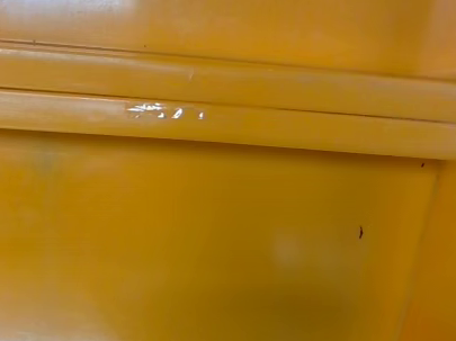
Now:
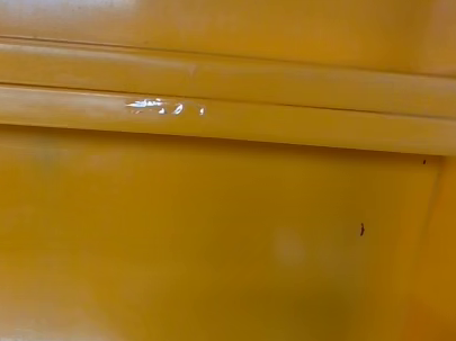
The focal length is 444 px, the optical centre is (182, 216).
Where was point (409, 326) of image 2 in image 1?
[408, 329]
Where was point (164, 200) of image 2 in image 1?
[164, 204]
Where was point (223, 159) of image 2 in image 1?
[222, 162]
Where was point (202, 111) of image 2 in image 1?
[201, 116]
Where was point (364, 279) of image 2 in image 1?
[363, 282]
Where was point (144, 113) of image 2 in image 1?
[143, 117]
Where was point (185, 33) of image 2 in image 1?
[184, 37]
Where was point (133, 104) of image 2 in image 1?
[132, 108]
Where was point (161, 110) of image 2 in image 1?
[160, 115]
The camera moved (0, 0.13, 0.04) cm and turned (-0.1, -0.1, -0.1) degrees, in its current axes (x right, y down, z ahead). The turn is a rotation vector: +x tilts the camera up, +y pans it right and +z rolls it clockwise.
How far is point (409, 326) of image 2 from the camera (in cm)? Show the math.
Same point in image 1: (408, 329)
Lens distortion: small
Corrected for the turn = (408, 329) rotated by (0.1, 0.1, 0.1) degrees = (409, 329)
Disparity in y = 329 - 326 = 3 px, too small to triangulate
Depth by eye ≈ 27.8 cm
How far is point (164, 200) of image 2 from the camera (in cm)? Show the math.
Same point in image 1: (164, 204)
Lens distortion: small
Corrected for the turn = (164, 204) rotated by (0.1, 0.1, 0.1) degrees = (165, 203)
Disparity in y = 203 - 200 = 3 px, too small to triangulate
Depth by eye ≈ 25.0 cm
